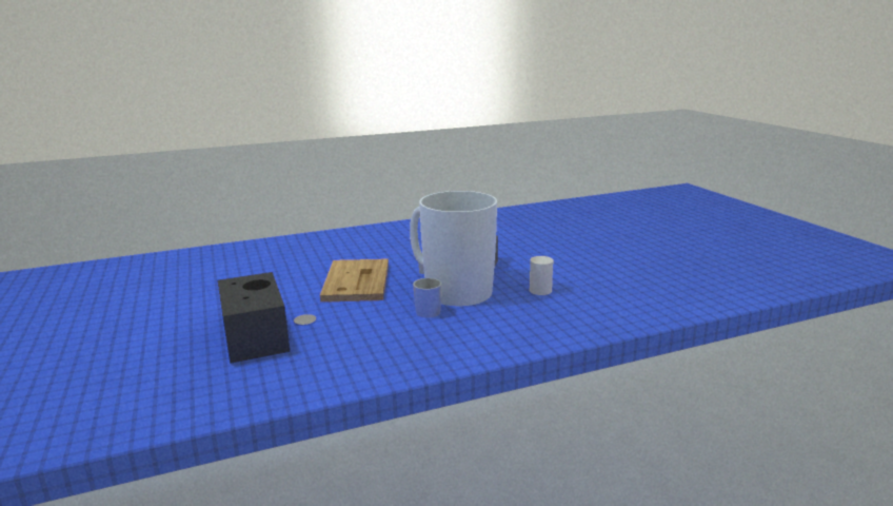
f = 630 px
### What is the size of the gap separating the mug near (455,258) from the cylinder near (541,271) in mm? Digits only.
44

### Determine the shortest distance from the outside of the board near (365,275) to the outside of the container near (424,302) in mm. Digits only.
50

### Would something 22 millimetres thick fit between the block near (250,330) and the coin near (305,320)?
no

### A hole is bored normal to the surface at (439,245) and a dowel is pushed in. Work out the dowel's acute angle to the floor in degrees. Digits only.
2

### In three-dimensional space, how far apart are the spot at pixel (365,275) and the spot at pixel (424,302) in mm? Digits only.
150

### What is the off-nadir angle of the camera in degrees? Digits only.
69

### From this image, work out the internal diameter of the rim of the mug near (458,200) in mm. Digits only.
88

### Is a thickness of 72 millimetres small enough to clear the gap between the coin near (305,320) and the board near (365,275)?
no

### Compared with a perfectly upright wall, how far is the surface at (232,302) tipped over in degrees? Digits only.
90

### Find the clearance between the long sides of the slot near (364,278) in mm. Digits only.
15

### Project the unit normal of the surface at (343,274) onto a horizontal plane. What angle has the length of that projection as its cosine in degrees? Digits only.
90

